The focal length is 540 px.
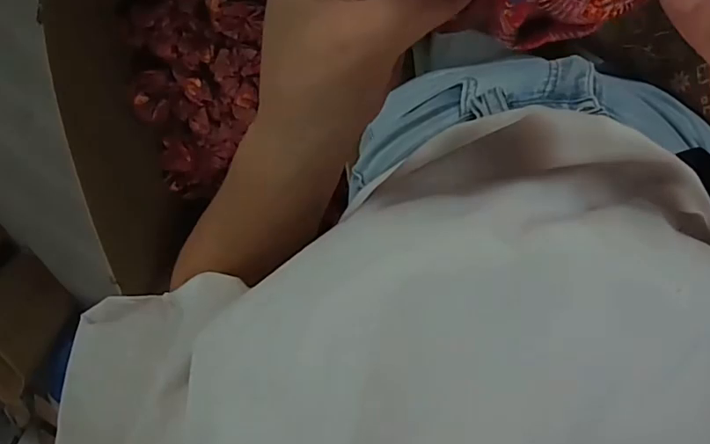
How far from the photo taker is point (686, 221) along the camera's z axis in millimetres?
263

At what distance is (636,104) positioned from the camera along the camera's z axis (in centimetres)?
34.4

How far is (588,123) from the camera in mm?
273

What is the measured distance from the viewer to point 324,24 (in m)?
0.175

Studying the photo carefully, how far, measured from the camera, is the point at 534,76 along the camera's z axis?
0.359 metres

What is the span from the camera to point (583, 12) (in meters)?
0.159

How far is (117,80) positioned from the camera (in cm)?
100.1

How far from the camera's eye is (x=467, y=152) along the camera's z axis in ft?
0.830

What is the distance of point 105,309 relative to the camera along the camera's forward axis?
0.291 metres
